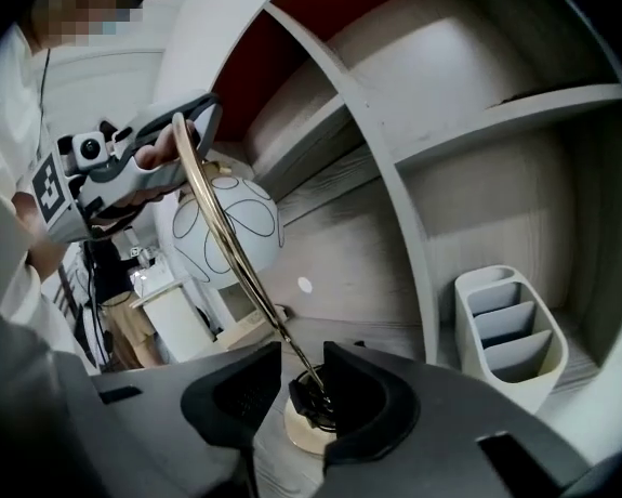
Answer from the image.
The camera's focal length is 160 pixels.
### Given 100 centimeters, is the spot at pixel column 237, row 301 nearer the camera than that?
Yes.

### quick q: the spot at pixel column 393, row 274 farther from cam than the spot at pixel column 429, row 283?
Yes.

### Order the spot at pixel column 351, row 204 and the spot at pixel column 355, row 276 by distance to the camera: which is closest?
spot at pixel column 351, row 204

### Under 50 centimeters from the camera, the spot at pixel column 325, row 196?
Yes.

### Work out how far the spot at pixel column 302, row 162 is from the spot at pixel column 429, row 283. (in centimeters) Digits only.
20.3

### Tell me the distance from the viewpoint to the spot at pixel column 302, row 162. (in centimeters) Digits only.
20.6

